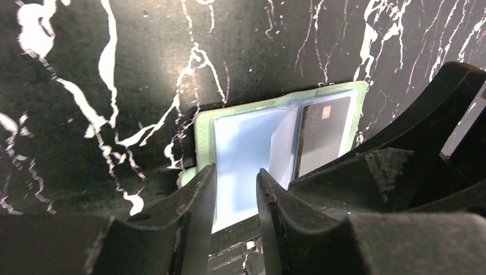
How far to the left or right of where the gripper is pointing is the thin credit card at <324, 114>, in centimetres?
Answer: About 7.3 cm to the right.
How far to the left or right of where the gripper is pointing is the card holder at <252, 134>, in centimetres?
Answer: About 1.2 cm to the right.
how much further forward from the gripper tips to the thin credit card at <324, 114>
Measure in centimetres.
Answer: 6.3 cm forward.
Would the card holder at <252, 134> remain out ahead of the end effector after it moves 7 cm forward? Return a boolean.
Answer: false
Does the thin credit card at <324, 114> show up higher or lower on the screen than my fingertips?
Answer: The thin credit card at <324, 114> is higher in the photo.
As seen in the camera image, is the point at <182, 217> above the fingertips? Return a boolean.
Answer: False.
